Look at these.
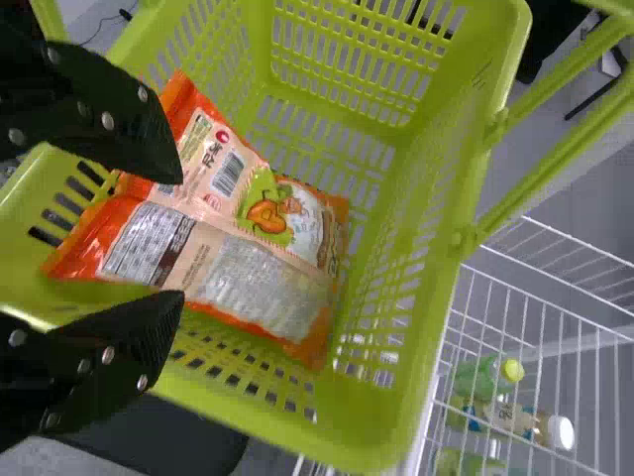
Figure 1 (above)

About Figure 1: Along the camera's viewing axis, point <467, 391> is 623 millimeters out.
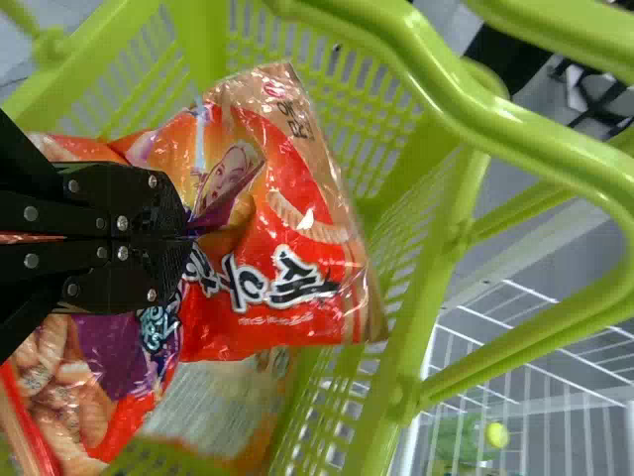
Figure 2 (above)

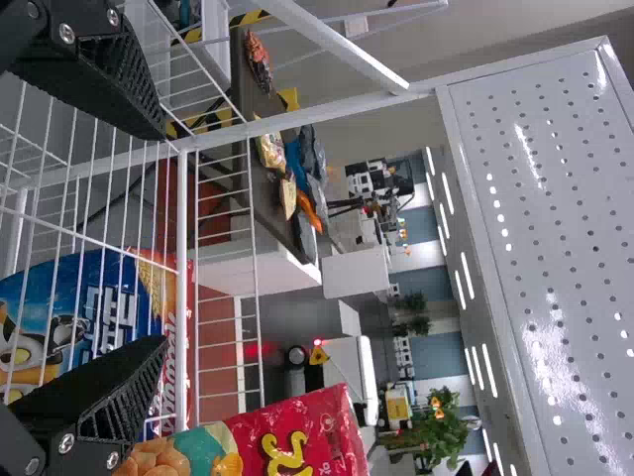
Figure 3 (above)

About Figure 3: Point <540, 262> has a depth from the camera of 376 millimeters.
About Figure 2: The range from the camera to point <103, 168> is 119 millimeters.
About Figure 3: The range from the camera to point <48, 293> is 414 millimeters.
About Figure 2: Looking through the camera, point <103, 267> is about 121 millimeters away.
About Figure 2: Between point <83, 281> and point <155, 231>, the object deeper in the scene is point <155, 231>.
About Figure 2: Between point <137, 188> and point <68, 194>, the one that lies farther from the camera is point <137, 188>.
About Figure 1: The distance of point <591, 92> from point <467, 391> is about 1871 millimeters.
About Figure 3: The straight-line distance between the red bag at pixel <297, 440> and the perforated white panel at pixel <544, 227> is 312 millimeters.
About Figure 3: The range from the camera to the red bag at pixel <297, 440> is 352 millimeters.
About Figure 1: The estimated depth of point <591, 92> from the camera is 1849 millimeters.
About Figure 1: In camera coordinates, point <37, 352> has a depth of 98 millimeters.
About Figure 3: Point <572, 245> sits 373 millimeters from the camera.
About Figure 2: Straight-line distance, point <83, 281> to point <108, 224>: 19 millimeters.
